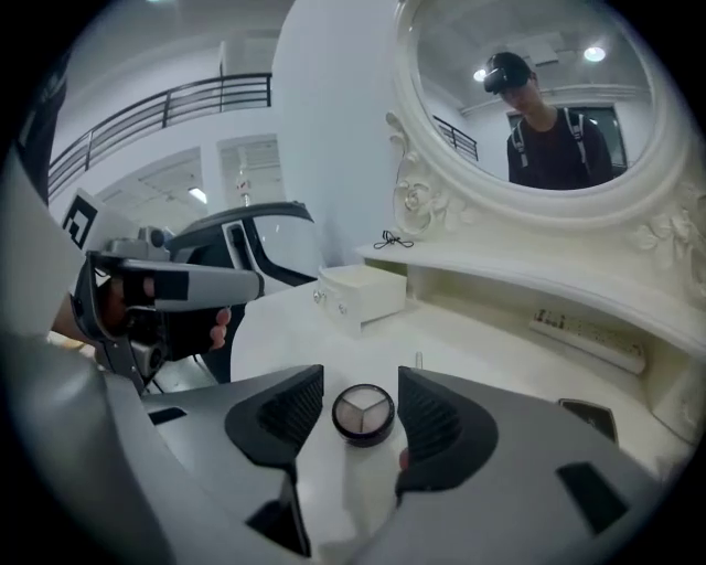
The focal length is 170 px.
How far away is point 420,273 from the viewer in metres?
0.288

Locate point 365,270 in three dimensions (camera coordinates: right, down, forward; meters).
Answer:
(0.017, -0.027, 0.322)

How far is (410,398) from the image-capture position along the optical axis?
0.261ft

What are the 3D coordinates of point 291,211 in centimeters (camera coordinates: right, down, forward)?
(-25.8, -29.1, 60.7)

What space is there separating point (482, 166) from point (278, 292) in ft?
1.845

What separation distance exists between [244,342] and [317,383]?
0.746 feet

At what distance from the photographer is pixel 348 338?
23.1 cm

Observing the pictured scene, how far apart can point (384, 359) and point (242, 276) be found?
0.167 metres

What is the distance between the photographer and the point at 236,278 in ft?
0.342

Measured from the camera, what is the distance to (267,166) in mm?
2410

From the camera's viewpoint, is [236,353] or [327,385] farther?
[236,353]

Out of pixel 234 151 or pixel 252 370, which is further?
pixel 234 151

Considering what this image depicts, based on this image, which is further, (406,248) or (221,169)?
(221,169)

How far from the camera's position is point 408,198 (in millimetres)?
338

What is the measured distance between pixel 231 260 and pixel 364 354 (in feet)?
1.861

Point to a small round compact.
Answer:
[363, 414]

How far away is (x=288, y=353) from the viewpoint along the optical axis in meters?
0.211

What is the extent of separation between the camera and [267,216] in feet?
1.776
